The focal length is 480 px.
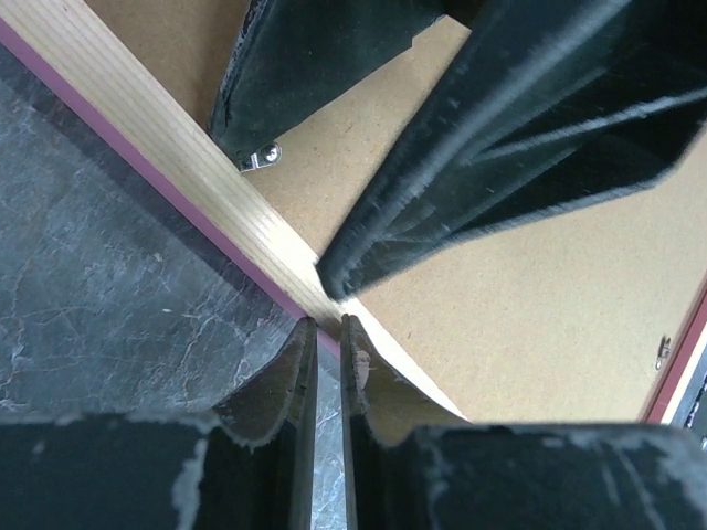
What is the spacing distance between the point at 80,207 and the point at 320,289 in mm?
70

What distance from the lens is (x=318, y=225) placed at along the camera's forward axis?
6.15 inches

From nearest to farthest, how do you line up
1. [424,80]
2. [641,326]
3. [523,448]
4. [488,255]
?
[523,448] → [424,80] → [488,255] → [641,326]

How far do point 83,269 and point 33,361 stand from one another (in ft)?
0.086

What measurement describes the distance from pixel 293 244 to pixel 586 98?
84 millimetres

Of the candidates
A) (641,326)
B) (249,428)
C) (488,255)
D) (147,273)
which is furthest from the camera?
(641,326)

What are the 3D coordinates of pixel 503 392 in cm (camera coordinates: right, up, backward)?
(6.9, -5.9, -22.4)

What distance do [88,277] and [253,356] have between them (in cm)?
5.6

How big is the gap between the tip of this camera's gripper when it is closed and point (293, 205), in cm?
3.9

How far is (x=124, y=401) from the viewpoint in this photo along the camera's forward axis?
0.132 metres

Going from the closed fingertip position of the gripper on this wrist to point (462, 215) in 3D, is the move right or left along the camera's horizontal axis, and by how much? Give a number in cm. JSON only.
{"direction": "right", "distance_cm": 3.1}

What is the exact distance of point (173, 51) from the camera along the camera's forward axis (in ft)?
0.406

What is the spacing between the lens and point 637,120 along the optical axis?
0.332 ft

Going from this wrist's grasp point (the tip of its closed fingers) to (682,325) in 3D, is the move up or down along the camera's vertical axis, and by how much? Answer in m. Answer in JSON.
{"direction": "down", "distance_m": 0.023}

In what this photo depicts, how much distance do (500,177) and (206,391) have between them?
0.350 feet

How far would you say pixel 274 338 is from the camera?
0.521 ft

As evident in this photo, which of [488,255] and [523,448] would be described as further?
[488,255]

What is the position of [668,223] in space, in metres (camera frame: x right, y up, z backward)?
(0.200, 0.026, -0.310)

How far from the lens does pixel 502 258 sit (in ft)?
0.698

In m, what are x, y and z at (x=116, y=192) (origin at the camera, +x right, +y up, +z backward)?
(-0.063, 0.019, -0.124)

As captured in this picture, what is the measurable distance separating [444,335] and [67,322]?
13.5cm

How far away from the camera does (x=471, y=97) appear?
7.3cm

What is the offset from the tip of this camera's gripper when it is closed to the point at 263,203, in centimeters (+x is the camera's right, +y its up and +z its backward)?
(-1.7, 3.7, 1.4)

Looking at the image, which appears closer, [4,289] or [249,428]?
[249,428]

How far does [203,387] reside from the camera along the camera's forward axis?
0.479ft

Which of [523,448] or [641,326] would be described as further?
[641,326]

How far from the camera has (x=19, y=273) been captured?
11.3cm
